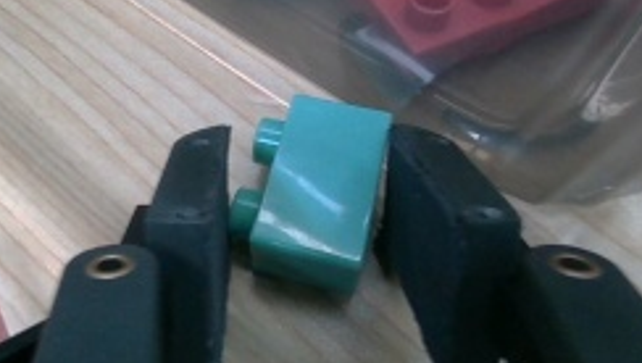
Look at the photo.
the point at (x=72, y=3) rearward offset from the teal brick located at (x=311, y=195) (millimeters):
44
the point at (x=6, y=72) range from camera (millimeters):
127
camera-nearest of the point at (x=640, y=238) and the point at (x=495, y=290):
point at (x=495, y=290)
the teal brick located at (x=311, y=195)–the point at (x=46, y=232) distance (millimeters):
56
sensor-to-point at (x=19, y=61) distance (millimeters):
129
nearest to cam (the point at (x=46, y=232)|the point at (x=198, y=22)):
point at (x=46, y=232)
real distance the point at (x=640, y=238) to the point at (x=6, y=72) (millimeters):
140
